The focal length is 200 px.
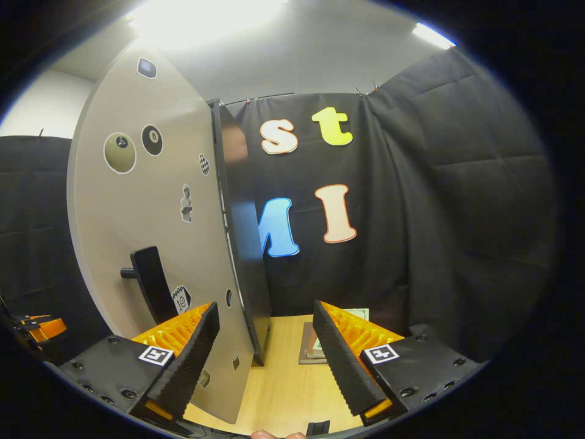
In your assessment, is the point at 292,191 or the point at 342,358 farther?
the point at 292,191

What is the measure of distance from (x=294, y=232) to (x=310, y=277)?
26.7cm

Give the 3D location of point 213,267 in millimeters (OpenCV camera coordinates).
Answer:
(-147, 103, 333)

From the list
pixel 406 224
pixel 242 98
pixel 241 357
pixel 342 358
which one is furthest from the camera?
pixel 242 98

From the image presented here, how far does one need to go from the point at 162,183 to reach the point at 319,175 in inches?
32.78

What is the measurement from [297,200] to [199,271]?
706mm

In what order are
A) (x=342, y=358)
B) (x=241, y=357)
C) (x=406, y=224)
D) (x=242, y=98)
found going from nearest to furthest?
1. (x=342, y=358)
2. (x=241, y=357)
3. (x=406, y=224)
4. (x=242, y=98)

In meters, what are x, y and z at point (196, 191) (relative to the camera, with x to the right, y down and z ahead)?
(-0.169, -0.059, 0.312)

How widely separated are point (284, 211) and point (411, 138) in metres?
0.776

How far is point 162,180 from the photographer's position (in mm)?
213

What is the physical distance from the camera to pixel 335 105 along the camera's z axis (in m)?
1.018

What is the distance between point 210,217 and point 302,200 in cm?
62.4

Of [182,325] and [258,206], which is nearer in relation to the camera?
[182,325]

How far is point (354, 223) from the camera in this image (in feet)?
3.117

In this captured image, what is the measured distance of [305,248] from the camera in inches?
36.37

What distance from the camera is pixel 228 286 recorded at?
38.8cm

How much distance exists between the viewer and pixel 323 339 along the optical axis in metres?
0.110

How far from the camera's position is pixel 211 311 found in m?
0.121

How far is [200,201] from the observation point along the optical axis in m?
0.323

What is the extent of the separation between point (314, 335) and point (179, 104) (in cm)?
89.6

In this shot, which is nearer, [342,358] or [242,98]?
[342,358]

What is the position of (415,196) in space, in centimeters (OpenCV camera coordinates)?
(57.7, -12.4, 76.4)

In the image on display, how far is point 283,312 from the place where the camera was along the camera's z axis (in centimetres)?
89.8
